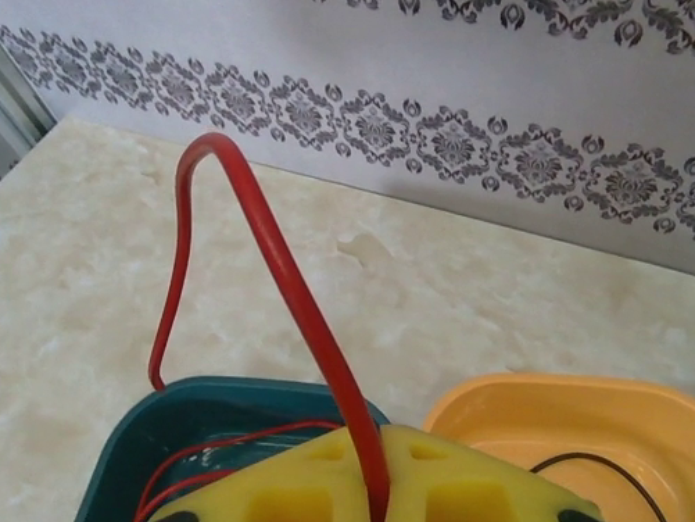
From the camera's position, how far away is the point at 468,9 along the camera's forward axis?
0.970 ft

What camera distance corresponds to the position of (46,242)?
478mm

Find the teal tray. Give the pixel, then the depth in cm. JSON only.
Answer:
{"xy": [111, 492], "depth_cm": 30.0}

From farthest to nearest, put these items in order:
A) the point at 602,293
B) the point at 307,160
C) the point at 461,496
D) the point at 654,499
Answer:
the point at 307,160, the point at 602,293, the point at 654,499, the point at 461,496

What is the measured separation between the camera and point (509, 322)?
0.38 metres

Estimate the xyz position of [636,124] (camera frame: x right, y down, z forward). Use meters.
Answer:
(0.168, -0.080, 0.308)

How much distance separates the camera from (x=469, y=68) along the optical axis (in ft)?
1.07

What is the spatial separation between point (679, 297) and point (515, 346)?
0.400ft

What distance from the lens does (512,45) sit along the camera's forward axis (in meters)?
0.30

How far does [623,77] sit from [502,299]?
0.549 ft

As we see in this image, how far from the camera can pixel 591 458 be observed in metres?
0.31

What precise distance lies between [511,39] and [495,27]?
0.01 metres

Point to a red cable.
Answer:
[287,281]

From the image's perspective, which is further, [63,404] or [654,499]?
[63,404]

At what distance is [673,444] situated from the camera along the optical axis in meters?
0.29

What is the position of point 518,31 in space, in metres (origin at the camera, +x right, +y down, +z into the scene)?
(0.094, -0.127, 0.294)

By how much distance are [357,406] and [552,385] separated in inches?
9.62

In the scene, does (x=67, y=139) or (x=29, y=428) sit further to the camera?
(x=67, y=139)

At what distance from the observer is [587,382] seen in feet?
0.93
